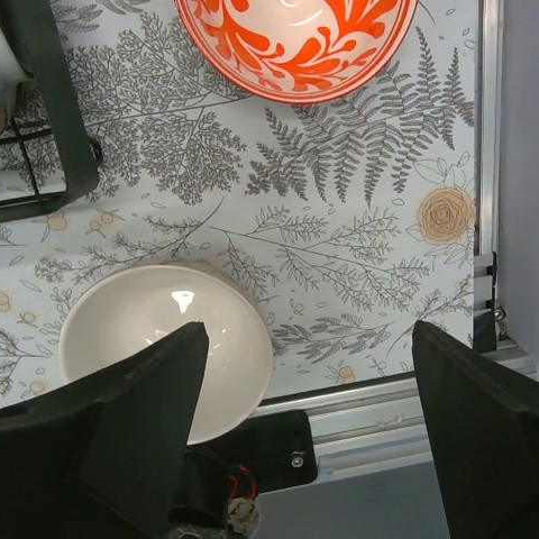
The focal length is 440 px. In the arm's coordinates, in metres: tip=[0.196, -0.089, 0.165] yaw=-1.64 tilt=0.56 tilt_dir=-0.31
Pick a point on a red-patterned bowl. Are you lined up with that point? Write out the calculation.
Red-patterned bowl: pixel (291, 51)
Going straight down, the gripper lands at: (277, 228)
Error right in the picture ≈ 0.009 m
Error up in the picture ≈ 0.105 m
Picture right, in the arm's axes = (cos(yaw), sin(yaw)) = (cos(-1.64), sin(-1.64)) = (-0.069, -0.998)
Picture up, in the arm's axes = (-sin(yaw), cos(yaw)) = (0.998, -0.069)
Move = error right * picture right + error up * picture up = 0.009 * (-0.069, -0.998) + 0.105 * (0.998, -0.069) = (0.104, -0.016) m
Target = tip + move = (0.196, -0.089) + (0.104, -0.016) = (0.300, -0.105) m
Distance to move = sqrt(0.104^2 + (-0.016)^2) = 0.105 m
Lined up (within 0.02 m)? 0.105 >= 0.02, so no
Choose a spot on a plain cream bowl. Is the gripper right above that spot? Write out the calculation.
Plain cream bowl: pixel (140, 303)
Going straight down, the gripper lands at: (277, 228)
Error right in the picture ≈ -0.094 m
Error up in the picture ≈ -0.049 m
Picture right, in the arm's axes = (cos(yaw), sin(yaw)) = (cos(-1.64), sin(-1.64)) = (-0.069, -0.998)
Picture up, in the arm's axes = (-sin(yaw), cos(yaw)) = (0.998, -0.069)
Move = error right * picture right + error up * picture up = -0.094 * (-0.069, -0.998) + (-0.049) * (0.998, -0.069) = (-0.042, 0.097) m
Target = tip + move = (0.196, -0.089) + (-0.042, 0.097) = (0.154, 0.008) m
Distance to move = sqrt((-0.042)^2 + 0.097^2) = 0.106 m
Lined up (within 0.02 m)? 0.106 >= 0.02, so no
